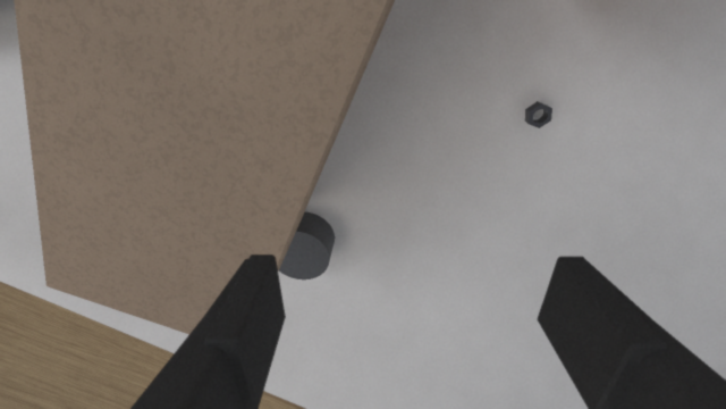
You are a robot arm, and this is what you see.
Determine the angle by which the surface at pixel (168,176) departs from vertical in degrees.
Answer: 90°
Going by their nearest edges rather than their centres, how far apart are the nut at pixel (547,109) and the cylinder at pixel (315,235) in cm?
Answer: 15.2 cm
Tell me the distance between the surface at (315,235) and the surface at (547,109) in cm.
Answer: 16.6 cm
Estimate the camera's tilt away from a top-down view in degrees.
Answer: 31°
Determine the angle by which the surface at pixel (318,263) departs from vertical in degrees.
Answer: 90°
